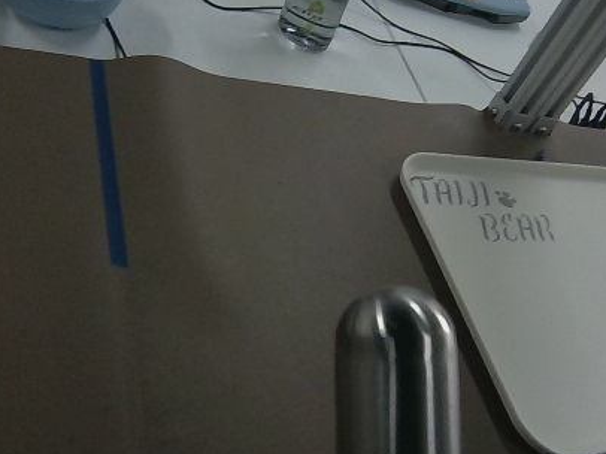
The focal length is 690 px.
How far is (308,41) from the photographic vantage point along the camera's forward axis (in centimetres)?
73.8

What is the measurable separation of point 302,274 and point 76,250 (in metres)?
0.133

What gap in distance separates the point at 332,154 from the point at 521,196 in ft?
0.544

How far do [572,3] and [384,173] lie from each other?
0.734 ft

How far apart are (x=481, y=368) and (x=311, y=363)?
0.117 meters

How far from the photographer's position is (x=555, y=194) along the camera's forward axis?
0.570m

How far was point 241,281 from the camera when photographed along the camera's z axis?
1.373 feet

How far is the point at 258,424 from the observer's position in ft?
1.230

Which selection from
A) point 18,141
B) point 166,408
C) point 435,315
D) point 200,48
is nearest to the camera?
point 435,315

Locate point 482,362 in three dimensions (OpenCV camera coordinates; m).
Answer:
(0.117, 0.088, 0.448)

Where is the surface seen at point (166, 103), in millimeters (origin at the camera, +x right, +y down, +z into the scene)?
(-92, -83, 476)

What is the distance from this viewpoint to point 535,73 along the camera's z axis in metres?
0.589

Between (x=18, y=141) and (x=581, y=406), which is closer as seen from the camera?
(x=18, y=141)

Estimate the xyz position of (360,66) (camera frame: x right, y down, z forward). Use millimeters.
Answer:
(62, -174, 747)

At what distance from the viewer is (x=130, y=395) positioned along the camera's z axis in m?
0.360

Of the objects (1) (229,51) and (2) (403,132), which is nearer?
(2) (403,132)

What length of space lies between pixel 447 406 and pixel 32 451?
0.279m

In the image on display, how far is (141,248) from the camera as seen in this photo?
40.8 centimetres

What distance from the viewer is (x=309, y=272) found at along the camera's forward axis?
0.439m

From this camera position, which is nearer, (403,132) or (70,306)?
(70,306)

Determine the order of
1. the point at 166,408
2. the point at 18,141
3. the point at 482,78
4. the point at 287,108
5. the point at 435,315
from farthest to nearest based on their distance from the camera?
the point at 482,78 → the point at 287,108 → the point at 18,141 → the point at 166,408 → the point at 435,315

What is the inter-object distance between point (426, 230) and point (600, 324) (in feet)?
0.494

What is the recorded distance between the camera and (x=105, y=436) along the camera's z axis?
346 millimetres
